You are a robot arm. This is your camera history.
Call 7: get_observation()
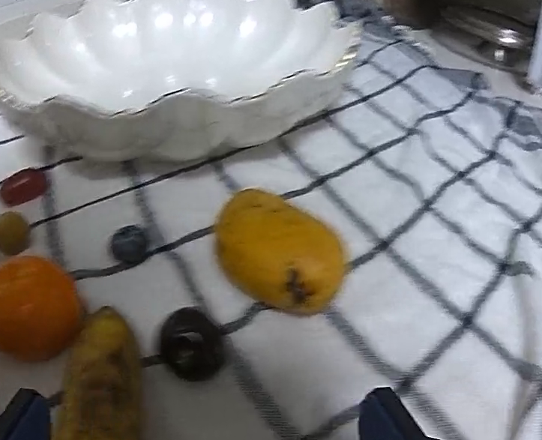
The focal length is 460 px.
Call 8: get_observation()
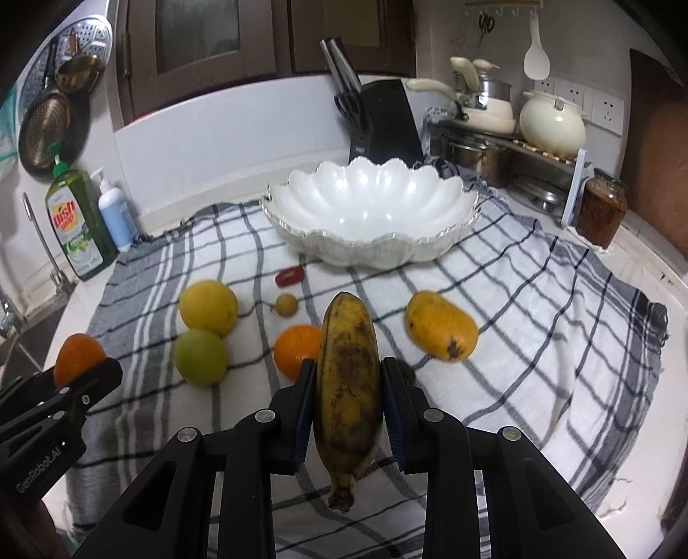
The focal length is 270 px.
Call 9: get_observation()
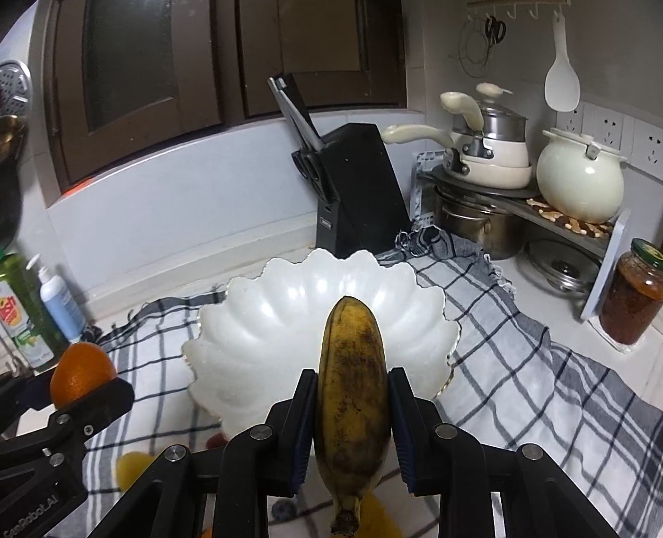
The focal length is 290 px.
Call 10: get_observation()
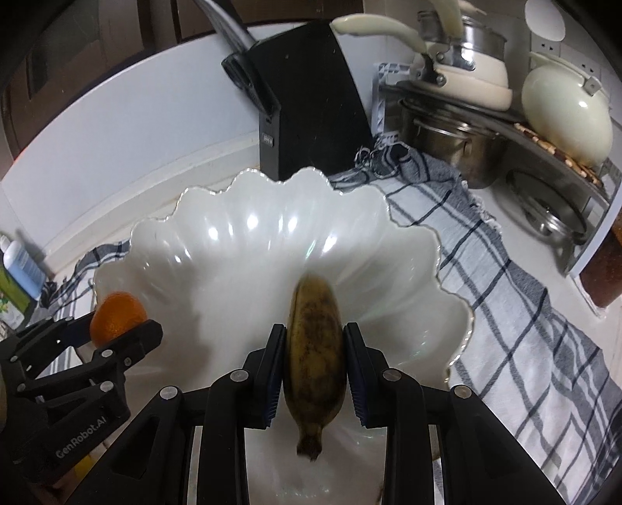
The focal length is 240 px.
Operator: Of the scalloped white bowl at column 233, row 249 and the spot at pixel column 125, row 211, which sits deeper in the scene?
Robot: the spot at pixel column 125, row 211
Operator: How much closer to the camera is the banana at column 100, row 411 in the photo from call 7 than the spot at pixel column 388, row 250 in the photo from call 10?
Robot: 4.2 cm
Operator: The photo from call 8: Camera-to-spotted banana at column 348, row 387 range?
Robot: 9.9 cm
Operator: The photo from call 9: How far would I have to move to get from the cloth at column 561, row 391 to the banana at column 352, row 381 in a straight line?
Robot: 29.8 cm
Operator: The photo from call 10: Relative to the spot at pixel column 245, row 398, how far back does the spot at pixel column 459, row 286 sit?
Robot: 12.8 cm
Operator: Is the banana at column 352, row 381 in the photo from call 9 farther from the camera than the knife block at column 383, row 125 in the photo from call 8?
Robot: no
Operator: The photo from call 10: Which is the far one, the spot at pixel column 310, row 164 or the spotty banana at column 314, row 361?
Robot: the spot at pixel column 310, row 164
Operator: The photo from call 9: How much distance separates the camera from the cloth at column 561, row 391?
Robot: 23.1 cm
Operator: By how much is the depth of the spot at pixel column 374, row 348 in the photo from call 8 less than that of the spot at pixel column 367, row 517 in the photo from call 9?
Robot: 3.4 cm
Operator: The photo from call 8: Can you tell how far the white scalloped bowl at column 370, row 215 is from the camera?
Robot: 39.6 cm
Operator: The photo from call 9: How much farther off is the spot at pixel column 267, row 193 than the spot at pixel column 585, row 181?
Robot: 23.4 cm
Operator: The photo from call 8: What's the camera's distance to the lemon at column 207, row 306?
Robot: 20.7 cm
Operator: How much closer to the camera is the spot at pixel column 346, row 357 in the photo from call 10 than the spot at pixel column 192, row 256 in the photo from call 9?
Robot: 40.2 cm
